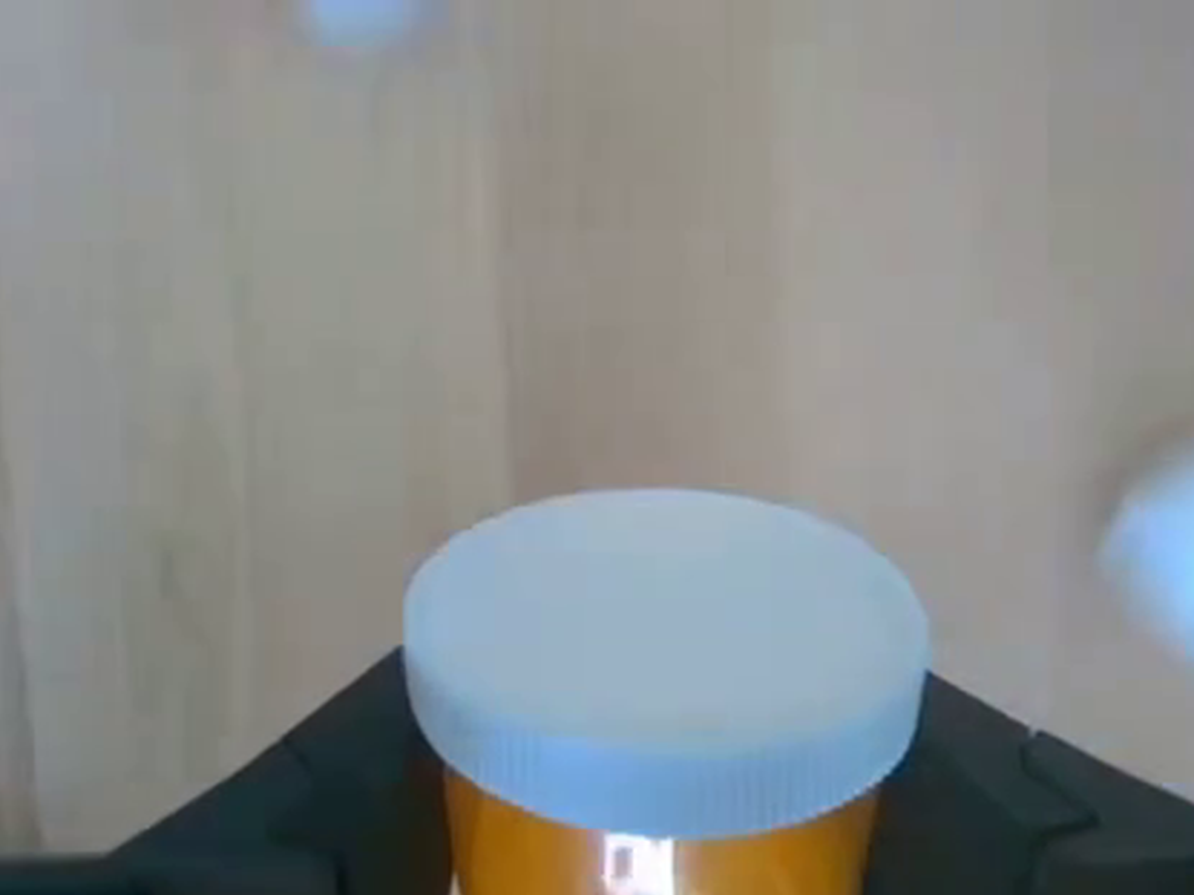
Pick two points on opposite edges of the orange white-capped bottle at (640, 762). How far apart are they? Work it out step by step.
Real size ~ 3.5 cm
Edge pixels: (441, 762), (899, 762)
Size in pixels = 899 - 441 = 458 px
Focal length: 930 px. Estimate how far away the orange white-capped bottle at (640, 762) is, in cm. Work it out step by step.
Distance = focal length * real size / size in pixels = 930 * 3.5 / 458 = 7.1 cm
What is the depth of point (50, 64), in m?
0.168
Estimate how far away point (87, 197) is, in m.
0.169
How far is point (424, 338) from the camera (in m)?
0.164
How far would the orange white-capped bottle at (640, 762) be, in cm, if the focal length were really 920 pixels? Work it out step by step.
Distance = focal length * real size / size in pixels = 920 * 3.5 / 458 = 7.0 cm
